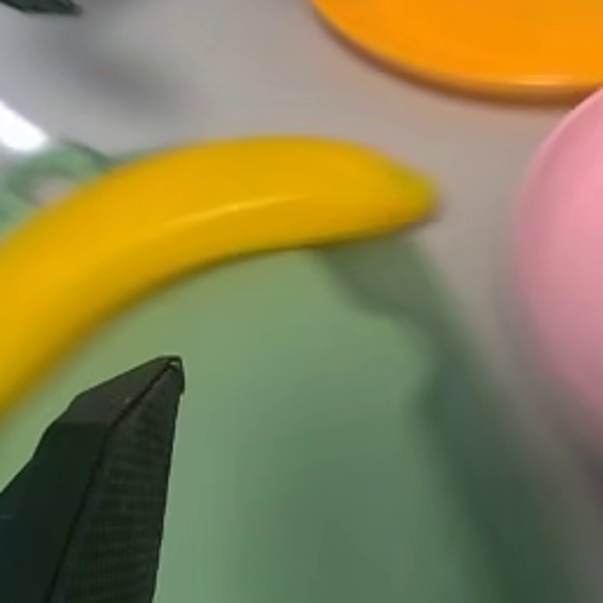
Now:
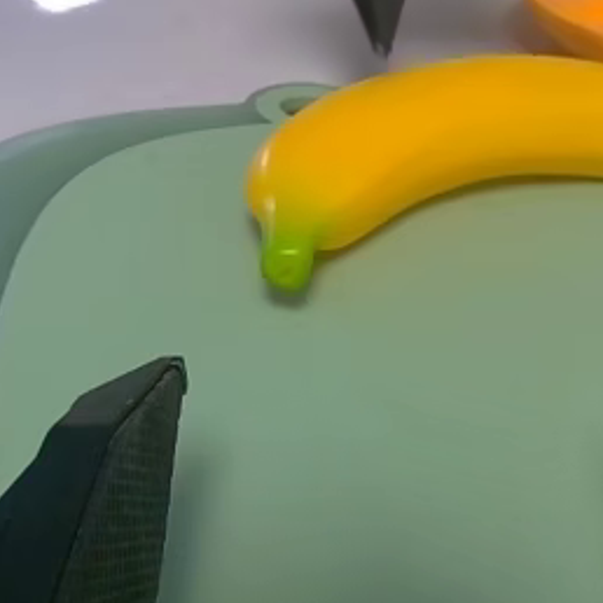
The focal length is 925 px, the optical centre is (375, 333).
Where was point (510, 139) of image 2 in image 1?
[183, 245]
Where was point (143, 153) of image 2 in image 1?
out of view
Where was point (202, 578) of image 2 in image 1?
out of view
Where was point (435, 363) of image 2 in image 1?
hidden
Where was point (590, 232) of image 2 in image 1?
[277, 313]
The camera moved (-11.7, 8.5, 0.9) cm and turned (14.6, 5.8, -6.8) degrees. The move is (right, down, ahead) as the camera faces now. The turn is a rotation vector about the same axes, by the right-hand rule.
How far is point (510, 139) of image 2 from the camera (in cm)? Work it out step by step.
In image 1: (183, 245)
Lens distortion: small
With the camera's turn undone = (183, 245) rotated by (-14.6, -5.8, 6.8) degrees = (79, 454)
Disparity in x = 79 - 510 = -431 px
Pixels from centre = 79 - 375 = -296 px
Depth = (focal length · move right - pixels from centre · move ahead) / disparity = (925 · (-11.7) - (-296) · 0.9) / (-431) = (-10822.5 - (-266.4)) / (-431) = -10556.1 / (-431) = 24.5 cm
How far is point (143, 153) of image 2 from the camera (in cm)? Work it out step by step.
In image 1: out of view, so can't triangulate
Depth ≈ 26.1 cm
